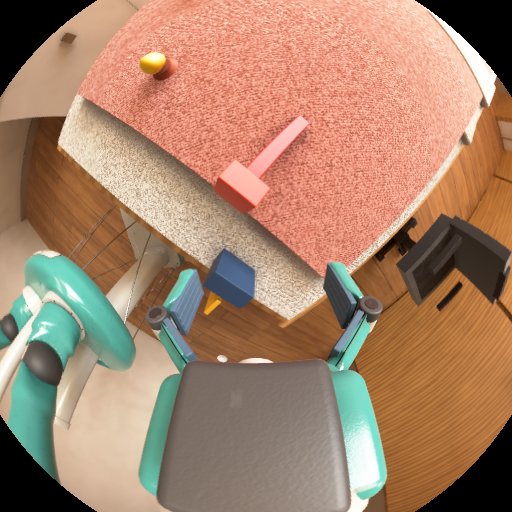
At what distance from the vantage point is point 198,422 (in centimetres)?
2.1

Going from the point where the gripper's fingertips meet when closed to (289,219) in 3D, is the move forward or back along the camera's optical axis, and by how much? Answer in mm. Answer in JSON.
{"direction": "forward", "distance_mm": 185}

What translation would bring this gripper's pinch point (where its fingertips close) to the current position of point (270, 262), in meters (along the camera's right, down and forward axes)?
(0.028, -0.003, 0.270)

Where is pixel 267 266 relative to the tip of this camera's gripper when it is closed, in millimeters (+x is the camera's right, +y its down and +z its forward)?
(21, 6, 275)

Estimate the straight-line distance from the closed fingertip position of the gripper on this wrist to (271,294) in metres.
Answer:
0.328

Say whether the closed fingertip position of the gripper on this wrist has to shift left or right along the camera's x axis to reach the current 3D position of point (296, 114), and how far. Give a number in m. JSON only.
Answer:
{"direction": "right", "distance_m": 0.061}

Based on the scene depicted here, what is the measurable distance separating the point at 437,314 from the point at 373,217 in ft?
5.453

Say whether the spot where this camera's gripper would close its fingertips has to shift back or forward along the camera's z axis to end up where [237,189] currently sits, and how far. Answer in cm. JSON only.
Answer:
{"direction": "forward", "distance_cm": 4.9}

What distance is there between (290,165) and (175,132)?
0.208m

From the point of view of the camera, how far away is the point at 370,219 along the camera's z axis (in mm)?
312

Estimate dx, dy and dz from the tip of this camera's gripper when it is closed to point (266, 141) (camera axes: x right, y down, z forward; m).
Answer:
(0.012, -0.203, 0.118)

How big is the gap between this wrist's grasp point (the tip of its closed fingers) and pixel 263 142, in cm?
23.4

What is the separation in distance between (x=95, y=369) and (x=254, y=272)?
2.086 m

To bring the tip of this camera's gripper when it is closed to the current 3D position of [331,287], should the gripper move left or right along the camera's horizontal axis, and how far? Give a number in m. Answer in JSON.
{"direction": "right", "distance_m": 0.048}

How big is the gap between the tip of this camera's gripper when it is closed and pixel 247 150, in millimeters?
229

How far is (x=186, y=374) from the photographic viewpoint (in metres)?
0.030

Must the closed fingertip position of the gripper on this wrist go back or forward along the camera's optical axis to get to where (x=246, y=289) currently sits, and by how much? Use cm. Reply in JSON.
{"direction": "forward", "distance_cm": 20.2}

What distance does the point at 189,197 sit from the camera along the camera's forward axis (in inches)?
13.16

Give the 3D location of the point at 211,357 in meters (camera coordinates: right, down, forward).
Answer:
(-0.563, 1.283, 2.002)

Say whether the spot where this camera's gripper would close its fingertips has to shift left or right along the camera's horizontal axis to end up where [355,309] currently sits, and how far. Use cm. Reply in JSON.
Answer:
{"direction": "right", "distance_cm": 5.6}
